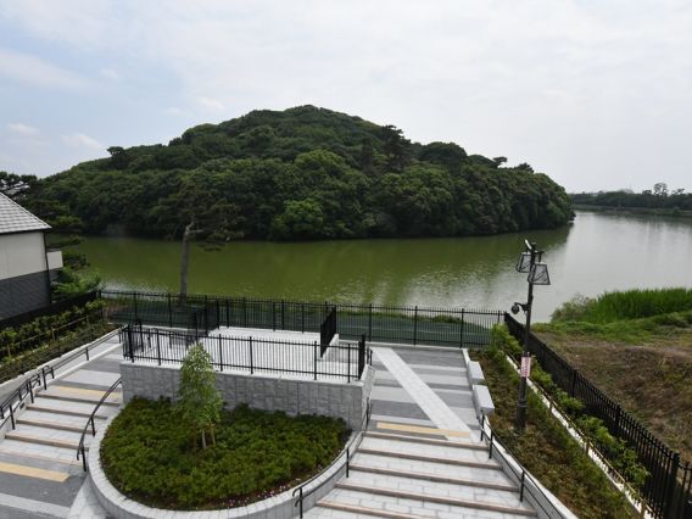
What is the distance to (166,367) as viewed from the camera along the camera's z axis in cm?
1039

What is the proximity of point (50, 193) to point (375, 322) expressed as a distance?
61975 mm

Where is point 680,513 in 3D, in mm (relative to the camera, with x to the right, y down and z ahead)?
(5052, 3840, 6619)

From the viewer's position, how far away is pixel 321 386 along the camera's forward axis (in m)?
9.72

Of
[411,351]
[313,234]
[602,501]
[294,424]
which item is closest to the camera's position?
[602,501]

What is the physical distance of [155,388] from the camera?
10510 mm

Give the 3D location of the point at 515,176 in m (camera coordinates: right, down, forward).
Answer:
(29.13, -14.35, 74.21)

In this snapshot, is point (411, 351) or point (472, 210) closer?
point (411, 351)

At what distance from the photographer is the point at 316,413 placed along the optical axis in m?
9.87

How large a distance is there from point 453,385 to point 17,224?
16.9m

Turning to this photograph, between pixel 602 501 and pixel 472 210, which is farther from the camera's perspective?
pixel 472 210

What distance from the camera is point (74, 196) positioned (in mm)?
61044

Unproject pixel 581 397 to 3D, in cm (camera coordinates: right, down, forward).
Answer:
(573, 336, 1058)

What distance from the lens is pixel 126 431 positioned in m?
9.27

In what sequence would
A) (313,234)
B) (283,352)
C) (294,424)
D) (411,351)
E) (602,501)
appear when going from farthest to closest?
1. (313,234)
2. (411,351)
3. (283,352)
4. (294,424)
5. (602,501)

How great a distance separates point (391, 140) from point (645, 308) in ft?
186

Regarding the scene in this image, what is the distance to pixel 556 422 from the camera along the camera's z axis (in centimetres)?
982

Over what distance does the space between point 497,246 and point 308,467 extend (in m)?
49.1

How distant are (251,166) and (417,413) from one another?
52.4 metres

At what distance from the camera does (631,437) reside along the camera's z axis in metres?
8.57

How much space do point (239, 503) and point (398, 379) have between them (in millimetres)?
6139

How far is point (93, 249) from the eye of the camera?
160 ft
